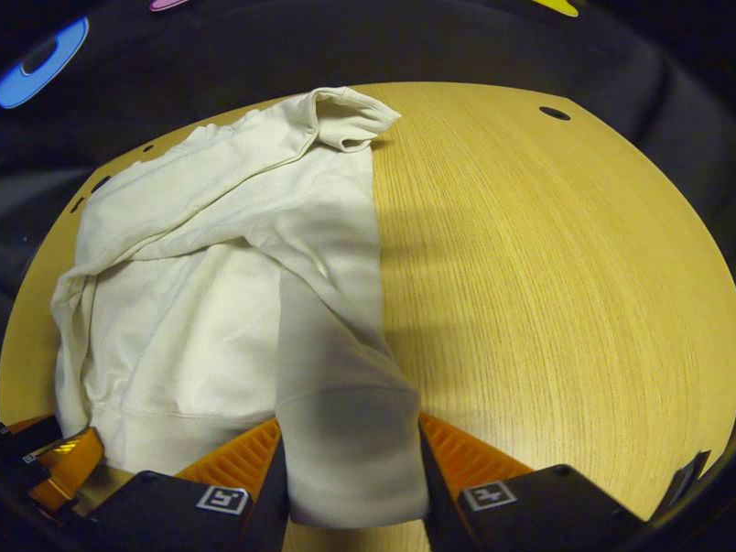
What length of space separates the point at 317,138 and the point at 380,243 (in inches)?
5.89

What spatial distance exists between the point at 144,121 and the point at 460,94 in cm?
59.5

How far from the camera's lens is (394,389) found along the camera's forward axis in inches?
4.84

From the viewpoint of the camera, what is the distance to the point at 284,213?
0.679ft

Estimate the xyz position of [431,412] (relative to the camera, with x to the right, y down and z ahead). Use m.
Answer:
(0.034, 0.079, 0.134)

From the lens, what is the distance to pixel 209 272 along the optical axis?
0.613 ft

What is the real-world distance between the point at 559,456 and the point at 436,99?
1.598ft

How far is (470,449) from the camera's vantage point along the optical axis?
9.3 centimetres

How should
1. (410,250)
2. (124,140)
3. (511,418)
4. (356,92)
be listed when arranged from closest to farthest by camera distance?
1. (511,418)
2. (410,250)
3. (356,92)
4. (124,140)

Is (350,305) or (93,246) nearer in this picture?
(350,305)

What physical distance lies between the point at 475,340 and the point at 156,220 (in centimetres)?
28.5

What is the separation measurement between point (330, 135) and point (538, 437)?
0.307 m

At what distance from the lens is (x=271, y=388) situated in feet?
0.461

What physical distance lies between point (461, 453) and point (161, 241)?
0.281m

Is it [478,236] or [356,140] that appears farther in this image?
[356,140]

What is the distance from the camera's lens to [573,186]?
22.7 cm

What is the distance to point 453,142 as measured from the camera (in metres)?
0.277

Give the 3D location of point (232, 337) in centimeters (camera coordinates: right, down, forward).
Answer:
(-8.3, 4.2, 16.2)

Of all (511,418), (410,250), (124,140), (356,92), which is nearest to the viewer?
(511,418)

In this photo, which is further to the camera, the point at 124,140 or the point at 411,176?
the point at 124,140

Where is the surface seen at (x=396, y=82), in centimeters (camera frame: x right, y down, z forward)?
(6.2, -39.9, 42.3)

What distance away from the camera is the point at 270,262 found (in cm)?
19.1

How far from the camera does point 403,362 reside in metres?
0.152
